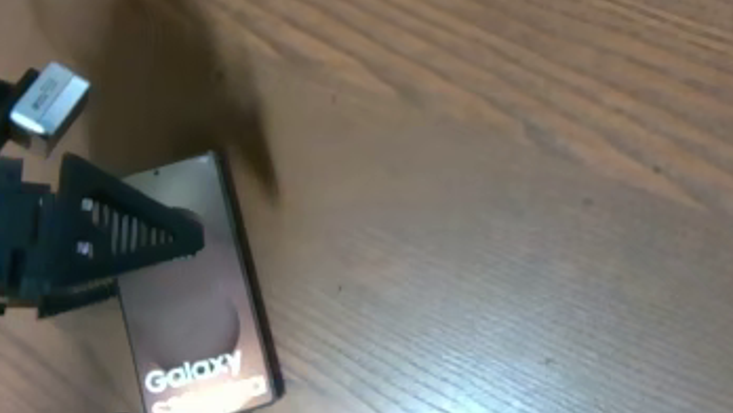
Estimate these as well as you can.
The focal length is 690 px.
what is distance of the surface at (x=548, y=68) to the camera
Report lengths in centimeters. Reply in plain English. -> It's roughly 36.6 cm from the lens.
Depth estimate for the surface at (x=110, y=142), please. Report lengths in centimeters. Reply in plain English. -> The surface at (x=110, y=142) sits about 49.9 cm away.
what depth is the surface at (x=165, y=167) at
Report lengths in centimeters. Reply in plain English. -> Around 45.9 cm.
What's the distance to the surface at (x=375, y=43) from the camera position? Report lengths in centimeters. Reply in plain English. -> 41.4 cm or so.
